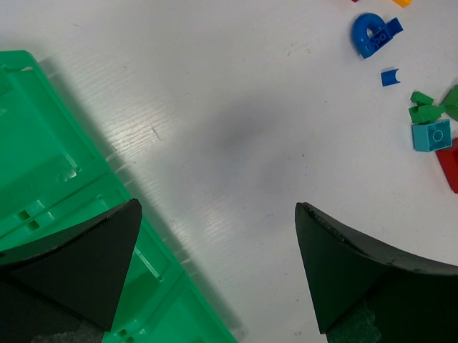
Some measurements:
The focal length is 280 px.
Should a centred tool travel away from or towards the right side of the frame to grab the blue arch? towards
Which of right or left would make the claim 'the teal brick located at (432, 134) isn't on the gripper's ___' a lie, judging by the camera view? right
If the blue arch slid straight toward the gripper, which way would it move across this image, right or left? left
